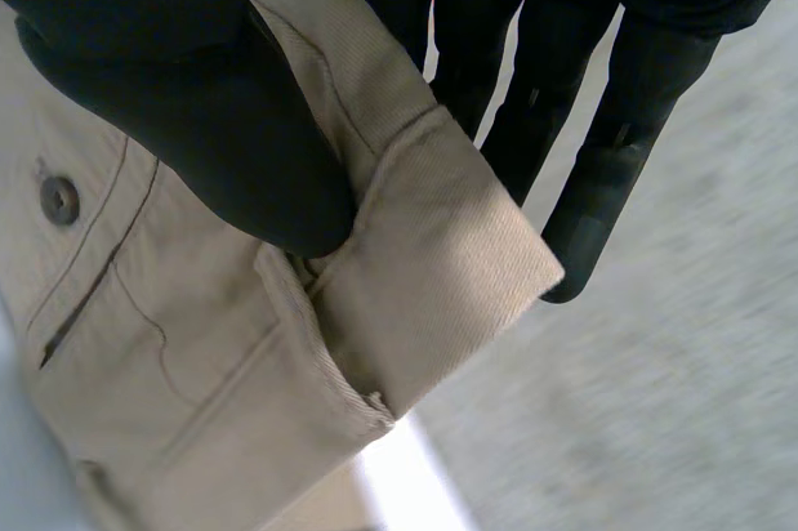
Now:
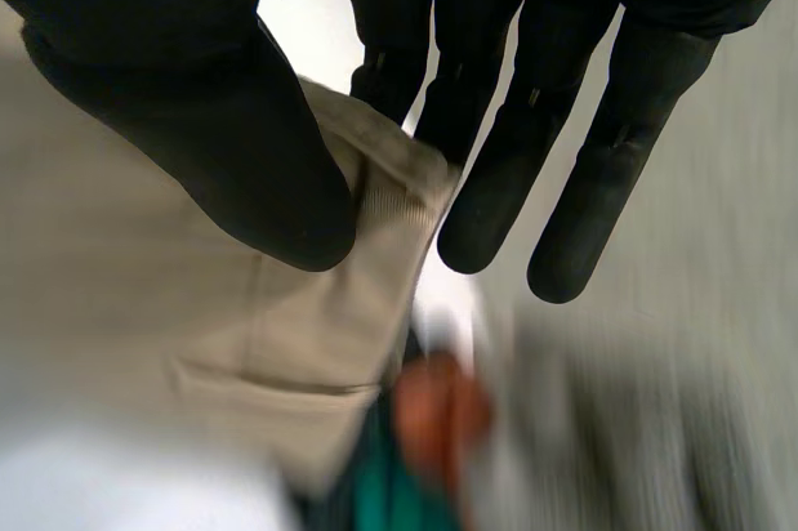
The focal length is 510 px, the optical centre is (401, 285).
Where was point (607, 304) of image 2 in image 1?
out of view
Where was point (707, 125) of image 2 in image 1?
[657, 333]
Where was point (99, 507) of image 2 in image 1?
out of view
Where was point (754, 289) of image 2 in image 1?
[751, 501]
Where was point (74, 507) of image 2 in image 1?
out of view
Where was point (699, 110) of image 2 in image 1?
[645, 319]
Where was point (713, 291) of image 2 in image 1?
[709, 508]
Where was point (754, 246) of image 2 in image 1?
[738, 454]
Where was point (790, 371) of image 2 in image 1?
out of view
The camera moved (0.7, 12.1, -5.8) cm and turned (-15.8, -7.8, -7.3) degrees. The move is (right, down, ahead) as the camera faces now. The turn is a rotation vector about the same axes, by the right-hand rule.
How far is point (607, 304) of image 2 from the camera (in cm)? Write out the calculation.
Match in image 1: out of view, so can't triangulate
Estimated depth ≈ 61.9 cm
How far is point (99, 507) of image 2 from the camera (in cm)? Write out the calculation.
Match in image 1: out of view, so can't triangulate
Estimated depth ≈ 18.7 cm
